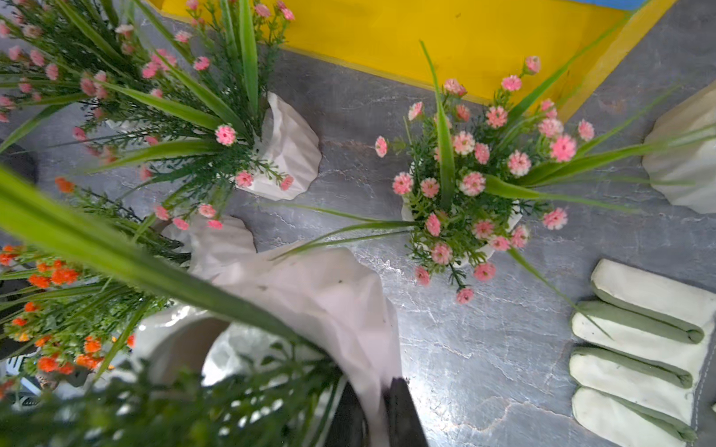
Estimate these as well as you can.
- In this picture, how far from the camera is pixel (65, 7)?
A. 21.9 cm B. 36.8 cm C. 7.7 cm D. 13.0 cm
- A. 21.9 cm
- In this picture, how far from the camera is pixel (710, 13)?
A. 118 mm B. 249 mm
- B. 249 mm
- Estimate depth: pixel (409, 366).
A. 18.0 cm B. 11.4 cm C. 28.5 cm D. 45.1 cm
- C. 28.5 cm
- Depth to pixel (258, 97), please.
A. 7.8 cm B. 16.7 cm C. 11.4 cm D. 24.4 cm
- D. 24.4 cm
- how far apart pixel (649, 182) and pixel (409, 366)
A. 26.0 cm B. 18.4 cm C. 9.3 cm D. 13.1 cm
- A. 26.0 cm
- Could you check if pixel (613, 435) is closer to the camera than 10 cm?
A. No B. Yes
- A. No
